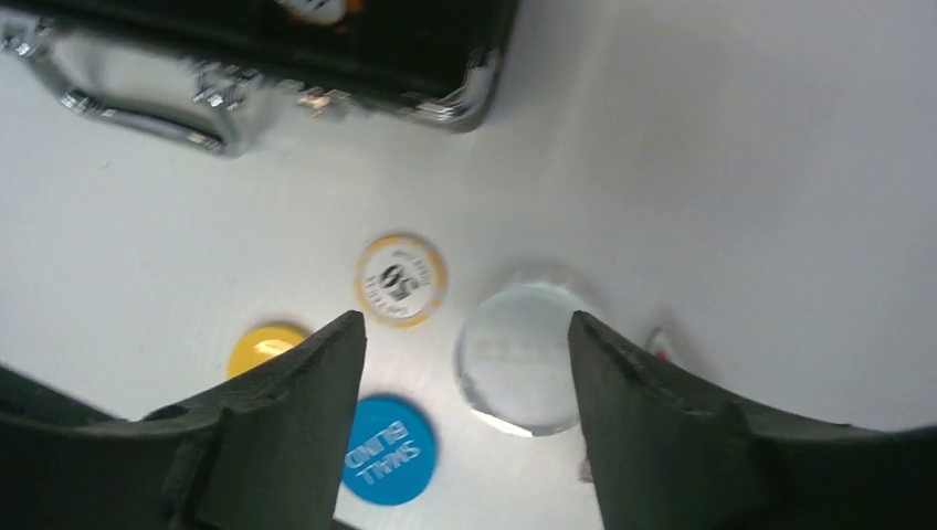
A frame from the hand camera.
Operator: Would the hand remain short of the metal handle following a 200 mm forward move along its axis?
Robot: No
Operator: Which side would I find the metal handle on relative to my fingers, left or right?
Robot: Left
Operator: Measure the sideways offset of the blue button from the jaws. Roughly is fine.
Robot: Left by 35 mm
